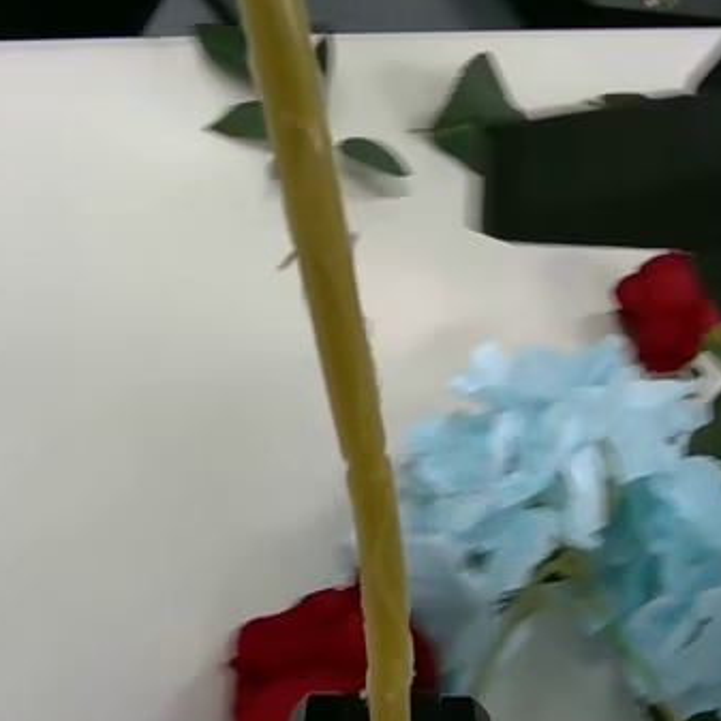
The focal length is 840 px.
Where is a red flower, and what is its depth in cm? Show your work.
Position in the image: (666, 311)
Edge pixels: (641, 268), (693, 359)
Apparent span = √((693 - 641)² + (359 - 268)²) = 105 px
True span ≈ 6.4 cm
Distance = focal length · true span / apparent span = 840 · 6.4 / 105 = 51.2 cm
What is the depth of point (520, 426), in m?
0.350
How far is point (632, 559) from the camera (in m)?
0.382
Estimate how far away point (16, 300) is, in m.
0.369
